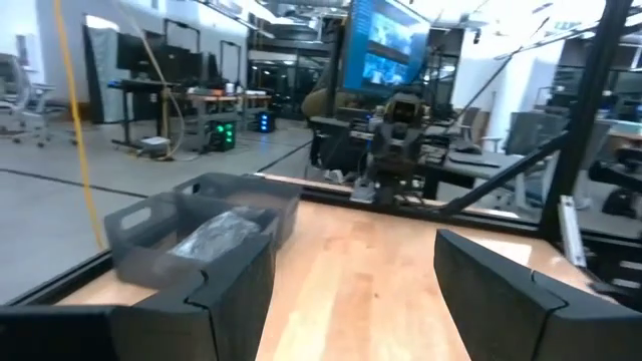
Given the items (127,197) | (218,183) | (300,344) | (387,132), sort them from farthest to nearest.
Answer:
(127,197) → (218,183) → (387,132) → (300,344)

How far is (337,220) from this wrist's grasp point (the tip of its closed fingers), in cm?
59.6

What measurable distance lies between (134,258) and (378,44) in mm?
1282

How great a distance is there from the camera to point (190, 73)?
14.880 ft

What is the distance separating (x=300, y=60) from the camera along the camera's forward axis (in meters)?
5.300

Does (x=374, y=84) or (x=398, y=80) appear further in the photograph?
(x=398, y=80)

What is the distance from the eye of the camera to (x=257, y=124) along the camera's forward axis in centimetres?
538.1

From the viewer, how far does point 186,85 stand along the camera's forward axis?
4.418 meters

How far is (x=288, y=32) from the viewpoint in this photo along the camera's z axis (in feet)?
17.137

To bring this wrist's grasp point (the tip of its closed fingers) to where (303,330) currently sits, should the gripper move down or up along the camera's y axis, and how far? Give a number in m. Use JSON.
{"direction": "down", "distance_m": 0.147}

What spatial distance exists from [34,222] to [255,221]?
2.387m

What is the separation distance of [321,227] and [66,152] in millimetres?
4238

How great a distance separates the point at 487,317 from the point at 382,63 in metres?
1.485

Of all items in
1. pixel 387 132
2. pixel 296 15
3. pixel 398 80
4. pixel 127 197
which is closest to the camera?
pixel 387 132

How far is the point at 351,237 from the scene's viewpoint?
62.4 centimetres

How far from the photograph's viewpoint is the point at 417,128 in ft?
1.944

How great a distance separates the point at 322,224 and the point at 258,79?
508.8cm

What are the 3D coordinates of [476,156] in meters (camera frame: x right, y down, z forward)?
(0.641, -0.114, 1.354)

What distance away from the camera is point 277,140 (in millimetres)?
5214

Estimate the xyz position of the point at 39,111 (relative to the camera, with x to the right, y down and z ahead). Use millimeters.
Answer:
(-3464, -882, 3916)

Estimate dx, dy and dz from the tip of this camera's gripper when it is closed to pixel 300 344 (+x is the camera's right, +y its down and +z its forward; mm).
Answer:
(-35, 153, 238)

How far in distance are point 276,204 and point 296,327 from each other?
0.889 ft

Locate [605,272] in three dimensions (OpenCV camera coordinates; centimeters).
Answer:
(62.4, 19.5, 71.2)

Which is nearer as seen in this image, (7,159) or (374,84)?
(374,84)

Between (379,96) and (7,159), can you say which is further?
(7,159)

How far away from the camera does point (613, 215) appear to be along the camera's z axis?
131.65 inches

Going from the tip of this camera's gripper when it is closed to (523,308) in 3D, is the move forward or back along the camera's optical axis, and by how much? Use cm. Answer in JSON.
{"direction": "back", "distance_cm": 4.5}
